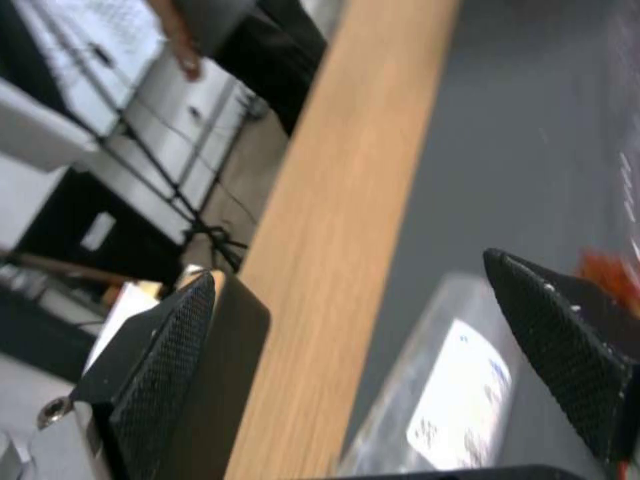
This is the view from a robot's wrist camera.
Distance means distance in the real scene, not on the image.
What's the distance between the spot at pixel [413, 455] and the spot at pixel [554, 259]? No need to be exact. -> Around 16 cm.
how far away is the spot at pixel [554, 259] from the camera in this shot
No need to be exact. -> Its depth is about 25 cm.
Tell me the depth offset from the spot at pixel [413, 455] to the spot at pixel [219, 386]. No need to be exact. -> The gap is 16 cm.
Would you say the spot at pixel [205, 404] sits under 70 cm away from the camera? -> Yep.
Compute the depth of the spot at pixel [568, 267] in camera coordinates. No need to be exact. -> The spot at pixel [568, 267] sits about 24 cm away.
